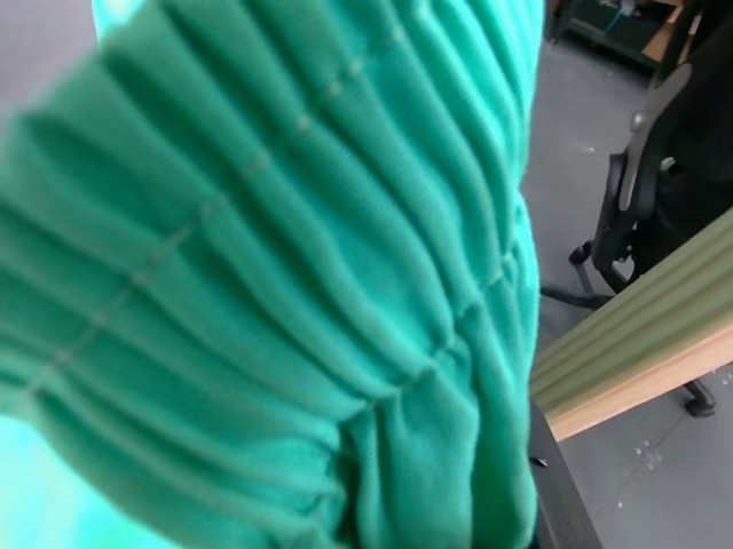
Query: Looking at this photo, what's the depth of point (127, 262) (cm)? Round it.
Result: 10 centimetres.
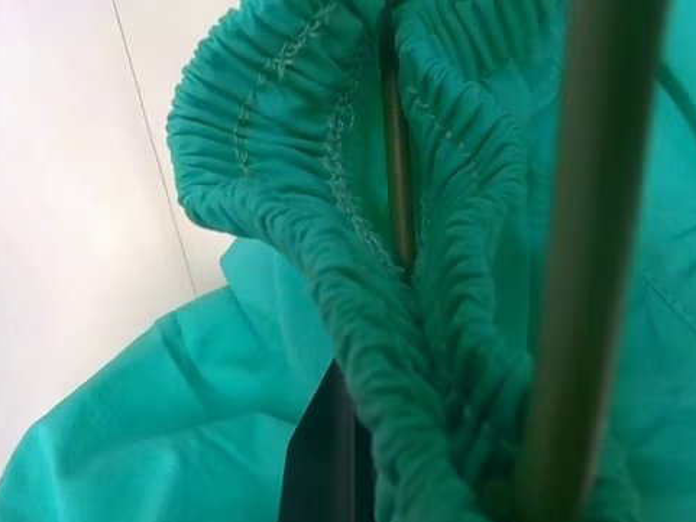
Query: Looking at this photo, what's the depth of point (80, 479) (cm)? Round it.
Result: 12 centimetres.
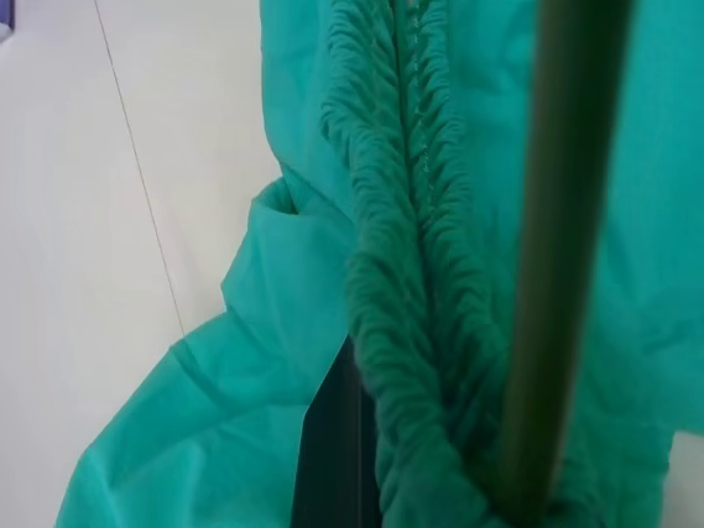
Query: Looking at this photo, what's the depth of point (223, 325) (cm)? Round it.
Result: 15 centimetres.
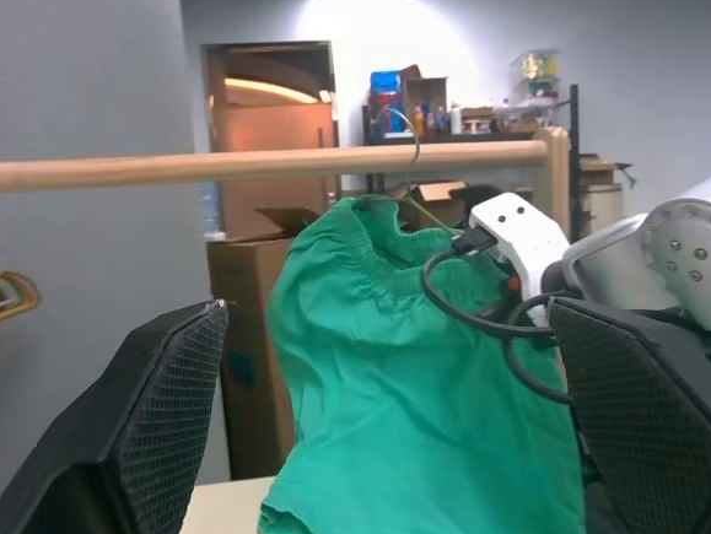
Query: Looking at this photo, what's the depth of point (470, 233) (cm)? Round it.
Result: 34 centimetres.
